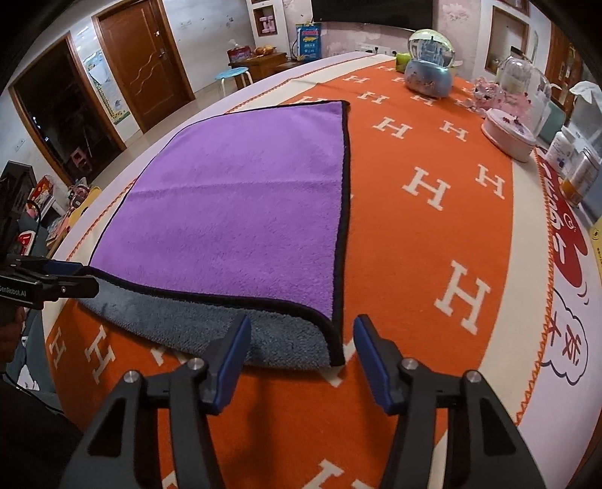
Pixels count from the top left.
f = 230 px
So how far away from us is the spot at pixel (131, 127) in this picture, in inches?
81.9 in or so.

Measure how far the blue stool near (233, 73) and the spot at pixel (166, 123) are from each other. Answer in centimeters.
About 138.1 cm, straight-line.

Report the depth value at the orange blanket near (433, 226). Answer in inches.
Roughly 7.0 in from the viewpoint.

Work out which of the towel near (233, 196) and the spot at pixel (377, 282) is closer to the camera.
I'd say the spot at pixel (377, 282).

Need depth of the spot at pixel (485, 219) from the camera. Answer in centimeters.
Estimated at 17.7 cm.

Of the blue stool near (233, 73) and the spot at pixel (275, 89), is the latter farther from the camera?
nope

